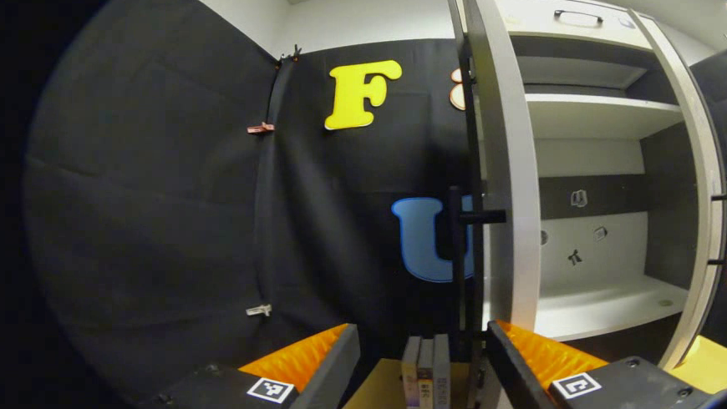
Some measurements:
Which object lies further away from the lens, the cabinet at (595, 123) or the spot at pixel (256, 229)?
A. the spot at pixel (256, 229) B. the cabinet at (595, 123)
A. the spot at pixel (256, 229)
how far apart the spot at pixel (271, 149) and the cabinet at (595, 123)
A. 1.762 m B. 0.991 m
B. 0.991 m
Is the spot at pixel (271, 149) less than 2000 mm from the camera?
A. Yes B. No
A. Yes
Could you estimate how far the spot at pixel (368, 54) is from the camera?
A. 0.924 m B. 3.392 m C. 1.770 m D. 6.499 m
A. 0.924 m
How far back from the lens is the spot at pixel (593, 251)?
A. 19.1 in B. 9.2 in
A. 19.1 in
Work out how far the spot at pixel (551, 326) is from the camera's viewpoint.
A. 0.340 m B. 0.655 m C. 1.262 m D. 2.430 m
A. 0.340 m
